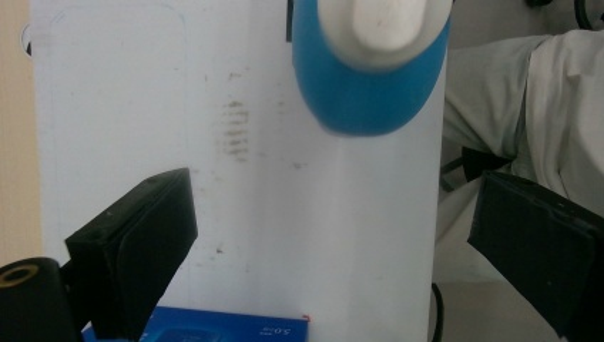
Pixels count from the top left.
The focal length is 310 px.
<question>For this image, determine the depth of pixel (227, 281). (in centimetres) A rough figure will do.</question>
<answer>38 cm or so.</answer>
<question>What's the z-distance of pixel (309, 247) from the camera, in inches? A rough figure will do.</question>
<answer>That's 15 in.</answer>
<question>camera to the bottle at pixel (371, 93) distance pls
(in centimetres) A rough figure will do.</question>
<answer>The bottle at pixel (371, 93) sits about 9 cm away.</answer>
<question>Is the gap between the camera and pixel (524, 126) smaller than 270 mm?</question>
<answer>No</answer>
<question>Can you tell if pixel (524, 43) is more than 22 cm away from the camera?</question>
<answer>Yes</answer>
